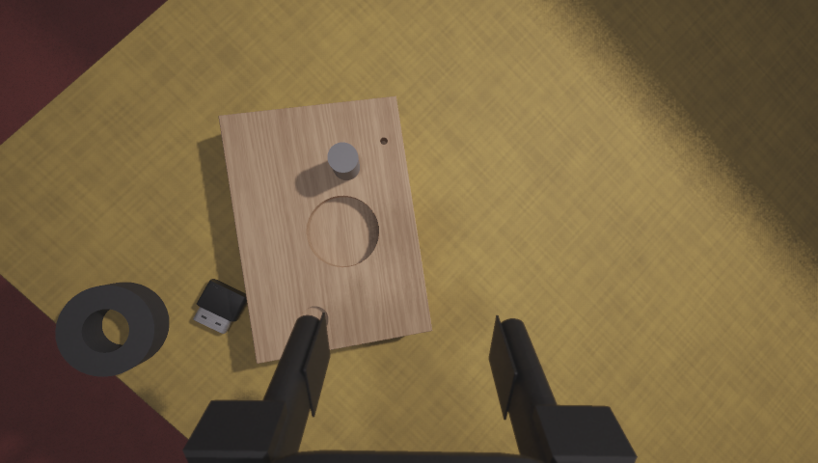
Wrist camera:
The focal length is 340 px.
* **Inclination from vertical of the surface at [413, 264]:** 90°
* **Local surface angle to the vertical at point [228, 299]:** 90°
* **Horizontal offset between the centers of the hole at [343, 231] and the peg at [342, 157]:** 4.9 cm
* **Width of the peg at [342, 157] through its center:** 2.0 cm
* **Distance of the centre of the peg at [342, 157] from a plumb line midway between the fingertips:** 9.8 cm
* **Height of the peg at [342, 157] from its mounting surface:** 3.2 cm
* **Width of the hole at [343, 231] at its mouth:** 5.4 cm
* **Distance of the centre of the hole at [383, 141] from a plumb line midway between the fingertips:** 11.2 cm
